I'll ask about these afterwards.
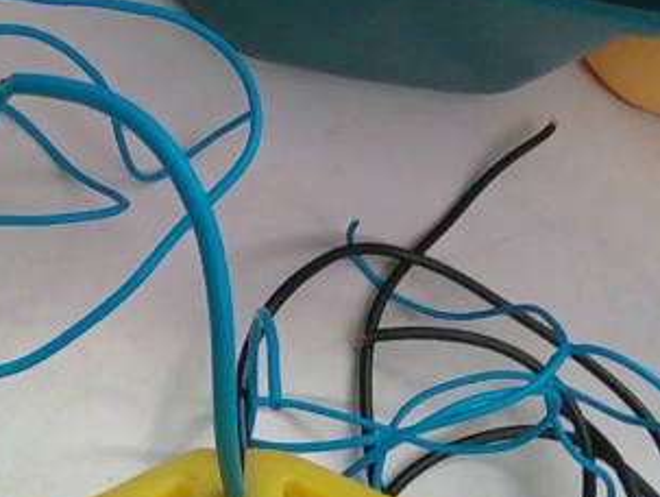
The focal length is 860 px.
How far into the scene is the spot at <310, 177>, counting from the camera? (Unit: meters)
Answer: Around 0.224m.
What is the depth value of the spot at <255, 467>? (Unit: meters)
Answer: Around 0.087m.
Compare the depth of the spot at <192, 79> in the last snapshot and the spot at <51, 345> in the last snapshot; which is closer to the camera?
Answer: The spot at <51, 345> in the last snapshot.
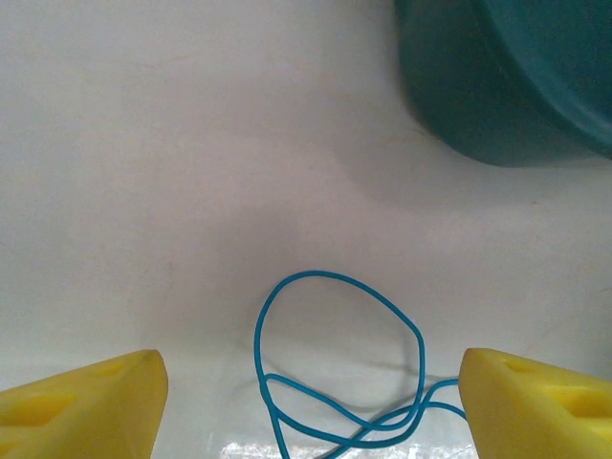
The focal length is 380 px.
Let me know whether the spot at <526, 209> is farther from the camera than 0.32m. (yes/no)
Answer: No.
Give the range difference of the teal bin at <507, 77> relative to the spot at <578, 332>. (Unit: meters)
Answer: Around -0.069m.
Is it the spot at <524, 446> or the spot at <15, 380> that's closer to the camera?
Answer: The spot at <524, 446>.
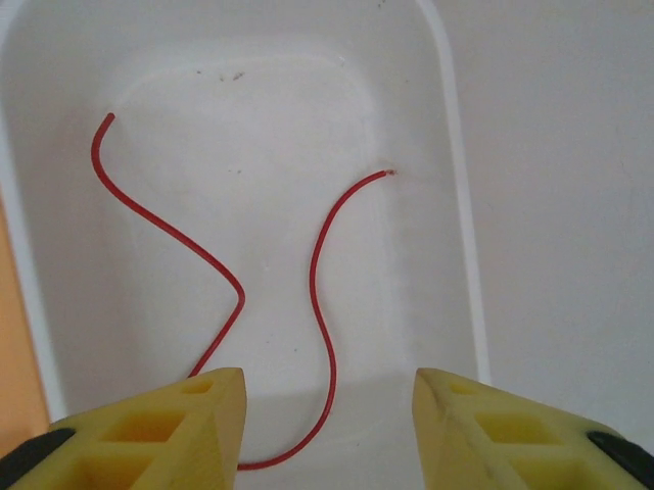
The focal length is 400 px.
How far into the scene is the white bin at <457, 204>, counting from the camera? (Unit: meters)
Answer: Around 0.158m.
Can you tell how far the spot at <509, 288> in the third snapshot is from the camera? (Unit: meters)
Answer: Around 0.231m.
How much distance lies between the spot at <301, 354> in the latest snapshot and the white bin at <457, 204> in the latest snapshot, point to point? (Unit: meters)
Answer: Around 0.112m.
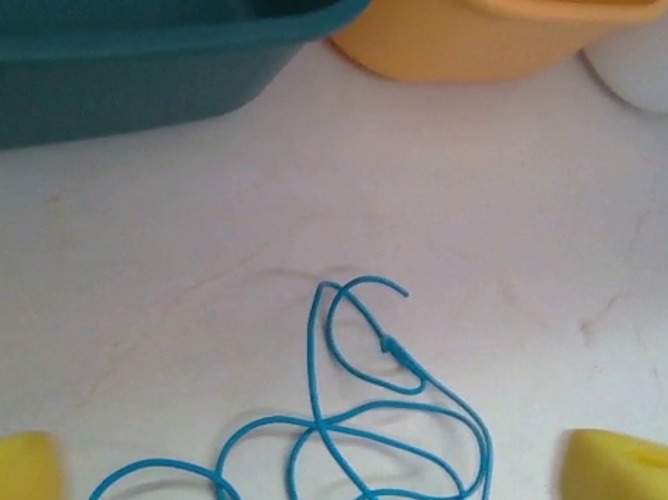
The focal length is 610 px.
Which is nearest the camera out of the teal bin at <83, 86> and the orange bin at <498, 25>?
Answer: The teal bin.
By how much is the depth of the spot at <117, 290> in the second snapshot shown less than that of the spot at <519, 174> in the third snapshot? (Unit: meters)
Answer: 0.107m.
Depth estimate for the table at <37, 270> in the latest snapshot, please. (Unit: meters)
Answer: Around 0.156m.
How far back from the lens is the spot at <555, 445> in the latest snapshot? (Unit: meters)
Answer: Around 0.228m.
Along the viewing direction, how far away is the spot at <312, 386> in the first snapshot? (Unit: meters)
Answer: Around 0.204m.
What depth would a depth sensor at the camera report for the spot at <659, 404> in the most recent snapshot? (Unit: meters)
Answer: Around 0.265m.
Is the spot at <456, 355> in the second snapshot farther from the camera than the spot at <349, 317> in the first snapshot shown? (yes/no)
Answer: No.
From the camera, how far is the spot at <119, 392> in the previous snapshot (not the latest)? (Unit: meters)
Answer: Around 0.176m.
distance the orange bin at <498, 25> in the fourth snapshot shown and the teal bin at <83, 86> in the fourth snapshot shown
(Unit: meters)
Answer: Around 0.137m.
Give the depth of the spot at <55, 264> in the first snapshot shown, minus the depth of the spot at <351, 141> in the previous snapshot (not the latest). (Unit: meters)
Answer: -0.032m.
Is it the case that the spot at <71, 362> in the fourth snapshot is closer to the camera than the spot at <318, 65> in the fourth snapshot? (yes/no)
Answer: Yes.
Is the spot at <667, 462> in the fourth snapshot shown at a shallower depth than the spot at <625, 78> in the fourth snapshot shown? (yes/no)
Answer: Yes.
